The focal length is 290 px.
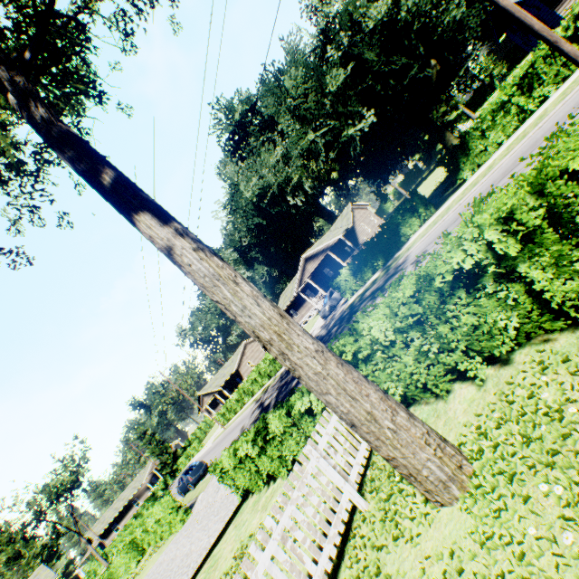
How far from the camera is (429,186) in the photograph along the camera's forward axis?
3534 centimetres

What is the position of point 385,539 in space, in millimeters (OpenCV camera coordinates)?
(1444, 3750, 4340)

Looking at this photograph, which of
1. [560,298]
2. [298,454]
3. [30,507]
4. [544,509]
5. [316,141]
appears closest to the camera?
[544,509]

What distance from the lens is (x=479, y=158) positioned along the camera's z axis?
17516mm

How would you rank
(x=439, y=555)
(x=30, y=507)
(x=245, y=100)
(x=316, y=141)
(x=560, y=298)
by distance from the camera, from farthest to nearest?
(x=245, y=100) → (x=30, y=507) → (x=316, y=141) → (x=560, y=298) → (x=439, y=555)

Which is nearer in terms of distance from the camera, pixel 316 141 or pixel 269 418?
pixel 269 418

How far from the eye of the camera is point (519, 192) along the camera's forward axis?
368cm

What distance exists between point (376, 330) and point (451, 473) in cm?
235

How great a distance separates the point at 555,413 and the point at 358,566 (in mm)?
3558

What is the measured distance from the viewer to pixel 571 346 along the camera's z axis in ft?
13.3

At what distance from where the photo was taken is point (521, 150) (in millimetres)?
12852

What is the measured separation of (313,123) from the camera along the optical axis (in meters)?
16.5

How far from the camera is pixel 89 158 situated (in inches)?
184

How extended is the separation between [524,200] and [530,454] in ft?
10.2

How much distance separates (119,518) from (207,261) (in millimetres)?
80767

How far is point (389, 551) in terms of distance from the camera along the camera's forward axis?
4.14m

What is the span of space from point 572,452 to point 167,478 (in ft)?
223

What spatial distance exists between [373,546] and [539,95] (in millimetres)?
22410

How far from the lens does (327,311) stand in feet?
96.0

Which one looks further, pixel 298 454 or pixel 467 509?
pixel 298 454

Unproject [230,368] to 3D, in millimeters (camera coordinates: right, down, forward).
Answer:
(-10848, 14492, 53000)

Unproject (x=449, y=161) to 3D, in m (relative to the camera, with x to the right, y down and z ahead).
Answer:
(9.99, -8.01, 18.11)

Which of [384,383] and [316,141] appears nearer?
[384,383]
